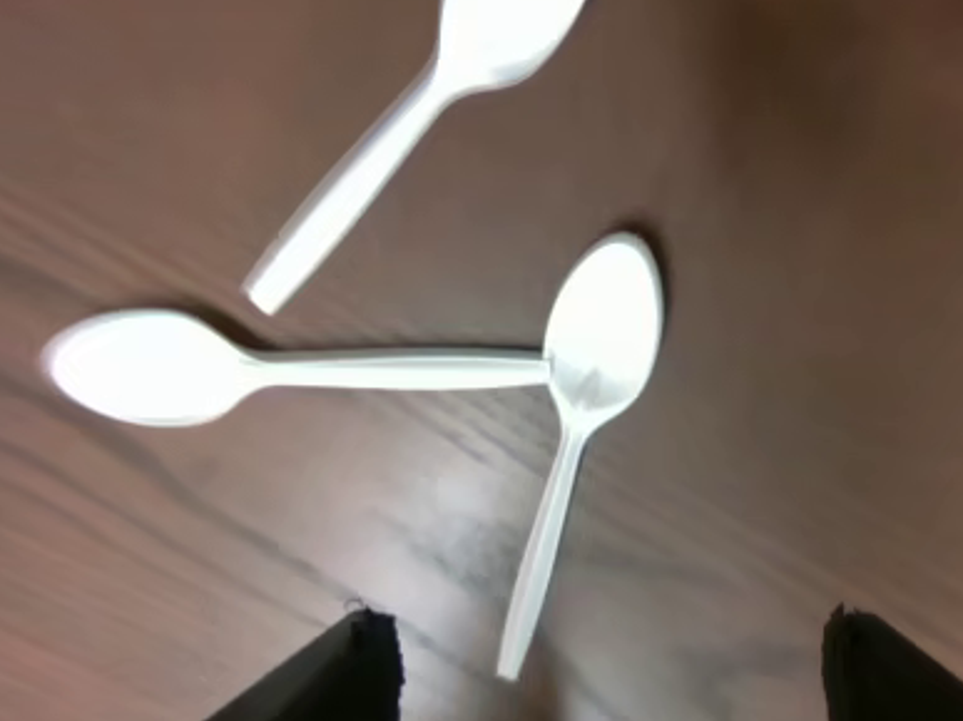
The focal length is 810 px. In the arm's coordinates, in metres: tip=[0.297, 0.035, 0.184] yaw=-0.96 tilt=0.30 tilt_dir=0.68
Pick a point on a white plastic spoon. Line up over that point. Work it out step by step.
White plastic spoon: at (145, 366)
Going straight down, the gripper lands at: (611, 388)
Offset right in the picture ≈ -0.166 m
Offset up in the picture ≈ 0.004 m
Picture right, in the arm's axes = (cos(yaw), sin(yaw)) = (cos(-0.96), sin(-0.96)) = (0.574, -0.819)
Picture up, in the arm's axes = (-sin(yaw), cos(yaw)) = (0.819, 0.574)
Move = offset right · picture right + offset up · picture up = -0.166 · (0.574, -0.819) + 0.004 · (0.819, 0.574) = (-0.092, 0.138) m
Target = tip + move = (0.297, 0.035) + (-0.092, 0.138) = (0.205, 0.173) m
Length of the move = √((-0.092)² + 0.138²) = 0.166 m
Lined up already (within 0.02 m)? 0.166 ≥ 0.02, so no
